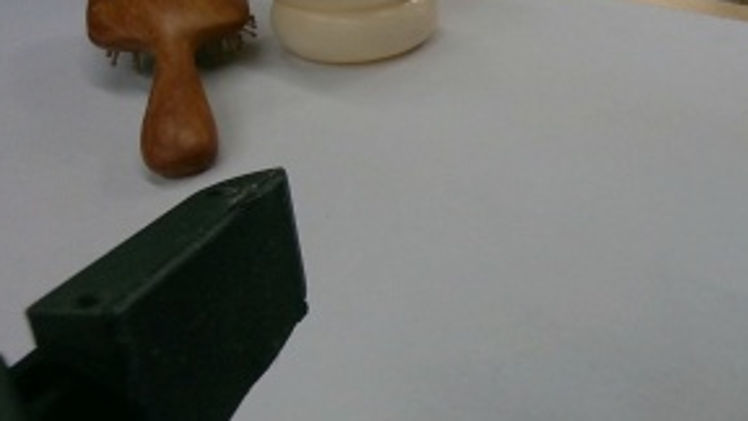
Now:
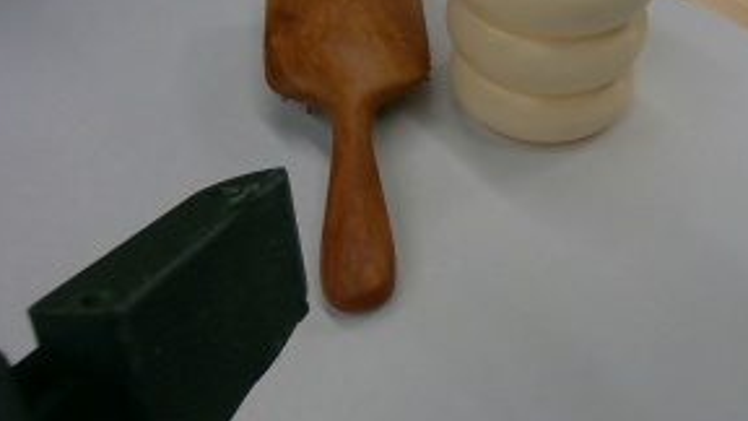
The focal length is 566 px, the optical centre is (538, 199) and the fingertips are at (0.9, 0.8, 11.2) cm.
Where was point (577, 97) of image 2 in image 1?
[383, 9]
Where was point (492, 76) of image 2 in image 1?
[306, 4]
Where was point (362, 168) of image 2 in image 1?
[182, 74]
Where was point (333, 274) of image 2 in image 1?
[152, 138]
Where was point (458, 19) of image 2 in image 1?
out of view
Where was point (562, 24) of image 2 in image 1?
out of view
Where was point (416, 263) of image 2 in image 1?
[245, 140]
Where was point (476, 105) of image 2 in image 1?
[299, 42]
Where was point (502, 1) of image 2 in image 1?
out of view
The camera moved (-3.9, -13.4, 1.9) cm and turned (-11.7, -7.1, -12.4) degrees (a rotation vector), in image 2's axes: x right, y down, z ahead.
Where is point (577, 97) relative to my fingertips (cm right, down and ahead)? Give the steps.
Match in image 1: (383, 9)
Lens distortion: small
Without the rotation = (383, 9) rotated by (11.7, 7.1, 12.4) degrees = (505, -149)
Parallax in y = -149 - 97 = -246 px
Pixels from centre = -149 - 199 = -348 px
Depth = (focal length × move down - pixels from centre × move ahead) / parallax = (566 × (-13.4) - (-348) × 1.9) / (-246) = (-7584.4 - (-661.2)) / (-246) = -6923.2 / (-246) = 28.1 cm
Right of the camera = (x - centre x) × depth / focal length = (577 - 538) × 28.1 / 566 = 1.9 cm
Down from the camera = (y - centre y) × depth / focal length = (97 - 199) × 28.1 / 566 = -5.1 cm
Offset = (right, down, depth) - fingertips = (1.9, -5.1, 28.1) - (0.9, 0.8, 11.2) = (1.0, -5.9, 16.9) cm
Between the fingers? no
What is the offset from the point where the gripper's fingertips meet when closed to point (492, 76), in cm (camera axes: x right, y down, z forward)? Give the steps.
Match in image 1: (306, 4)
Lens distortion: small
Without the rotation = (306, 4) rotated by (11.7, 7.1, 12.4) degrees = (427, -168)
Parallax in y = -168 - 76 = -244 px
Pixels from centre = -168 - 199 = -367 px
Depth = (focal length × move down - pixels from centre × move ahead) / parallax = (566 × (-13.4) - (-367) × 1.9) / (-244) = (-7584.4 - (-697.3)) / (-244) = -6887.1 / (-244) = 28.2 cm
Right of the camera = (x - centre x) × depth / focal length = (492 - 538) × 28.2 / 566 = -2.3 cm
Down from the camera = (y - centre y) × depth / focal length = (76 - 199) × 28.2 / 566 = -6.1 cm
Offset = (right, down, depth) - fingertips = (-2.3, -6.1, 28.2) - (0.9, 0.8, 11.2) = (-3.2, -6.9, 17.0) cm
Between the fingers? no
